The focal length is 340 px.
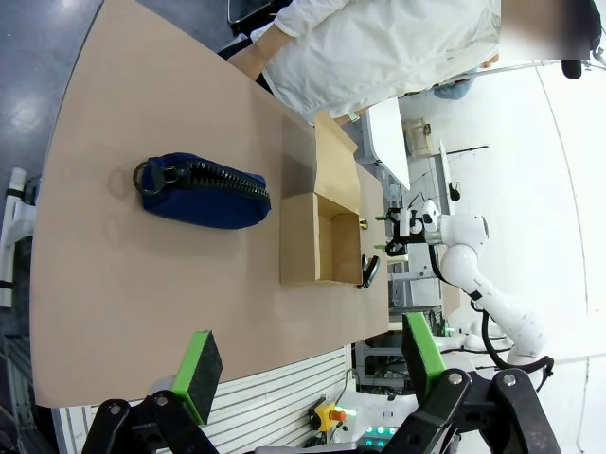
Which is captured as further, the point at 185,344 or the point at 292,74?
the point at 292,74

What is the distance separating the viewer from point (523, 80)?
3816mm

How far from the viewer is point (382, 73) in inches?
29.97

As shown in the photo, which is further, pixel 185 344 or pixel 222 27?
pixel 222 27

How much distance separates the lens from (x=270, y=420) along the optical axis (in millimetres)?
814

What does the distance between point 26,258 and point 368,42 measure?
1.146 meters

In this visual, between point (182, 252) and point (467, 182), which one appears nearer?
point (182, 252)

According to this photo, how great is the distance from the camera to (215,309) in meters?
0.540

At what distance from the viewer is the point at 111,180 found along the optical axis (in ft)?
1.312

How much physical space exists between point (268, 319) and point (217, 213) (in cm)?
25.7

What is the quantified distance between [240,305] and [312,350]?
0.905 ft

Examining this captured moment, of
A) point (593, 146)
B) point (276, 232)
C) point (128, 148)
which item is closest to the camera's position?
point (128, 148)

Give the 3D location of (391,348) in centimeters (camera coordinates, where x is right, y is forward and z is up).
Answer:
(73.8, 270.5, -98.1)

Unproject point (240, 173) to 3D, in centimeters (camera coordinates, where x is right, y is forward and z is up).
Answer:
(-9.2, 49.5, 8.6)

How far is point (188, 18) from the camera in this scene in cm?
158.6

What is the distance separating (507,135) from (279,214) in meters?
4.386

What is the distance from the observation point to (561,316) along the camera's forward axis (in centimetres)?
325.2

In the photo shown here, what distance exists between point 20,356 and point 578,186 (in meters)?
5.089

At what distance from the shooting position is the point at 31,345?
0.280m

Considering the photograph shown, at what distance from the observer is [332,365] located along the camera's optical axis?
113.0 cm

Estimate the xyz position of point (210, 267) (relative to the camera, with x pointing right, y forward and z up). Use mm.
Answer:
(-152, 545, -58)

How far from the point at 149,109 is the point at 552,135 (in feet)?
15.687

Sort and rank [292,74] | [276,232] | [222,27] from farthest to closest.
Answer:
[222,27] → [292,74] → [276,232]
